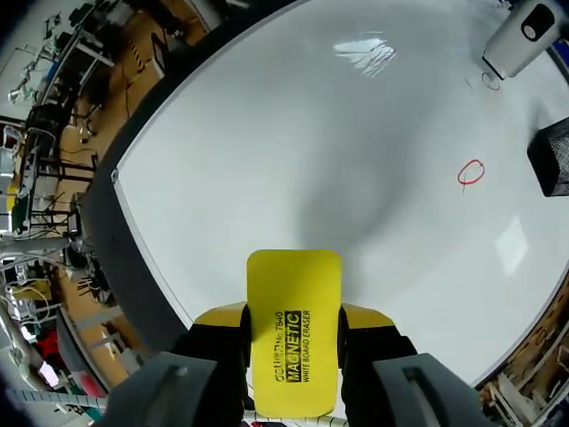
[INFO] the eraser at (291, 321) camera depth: 3.6 in
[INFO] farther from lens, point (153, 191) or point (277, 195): Point (153, 191)
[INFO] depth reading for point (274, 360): 3.4 in
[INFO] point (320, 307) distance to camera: 3.6 in
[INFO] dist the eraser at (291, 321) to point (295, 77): 8.6 in
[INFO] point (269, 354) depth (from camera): 3.4 in
